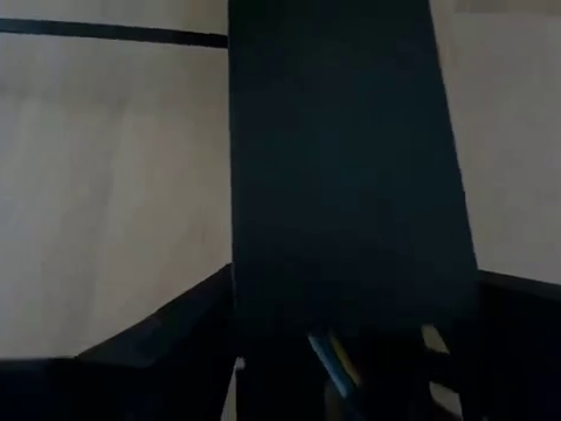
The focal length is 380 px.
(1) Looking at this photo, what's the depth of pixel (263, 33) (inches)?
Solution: Pixel (263, 33) sits about 3.6 in away.
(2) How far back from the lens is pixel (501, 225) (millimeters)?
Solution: Around 123 mm.
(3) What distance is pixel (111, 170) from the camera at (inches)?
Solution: 5.7 in.
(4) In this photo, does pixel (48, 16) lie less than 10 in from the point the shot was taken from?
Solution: yep
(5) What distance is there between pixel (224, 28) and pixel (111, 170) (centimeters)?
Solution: 7.2 cm or so.
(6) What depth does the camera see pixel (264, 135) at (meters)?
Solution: Its depth is about 0.086 m.
